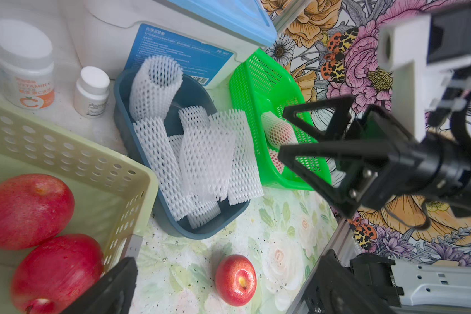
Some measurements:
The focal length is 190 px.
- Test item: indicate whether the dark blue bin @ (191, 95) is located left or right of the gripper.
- left
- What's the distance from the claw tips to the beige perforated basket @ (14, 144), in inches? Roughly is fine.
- 9 inches
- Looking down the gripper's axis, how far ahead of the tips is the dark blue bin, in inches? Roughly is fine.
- 12 inches
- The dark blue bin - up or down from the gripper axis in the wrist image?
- up
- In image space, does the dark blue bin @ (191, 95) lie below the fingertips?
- no
